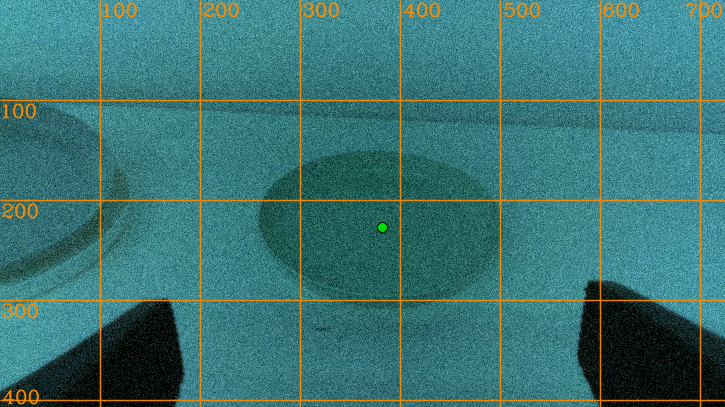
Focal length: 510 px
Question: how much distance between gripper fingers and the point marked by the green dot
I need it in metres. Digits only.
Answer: 0.296

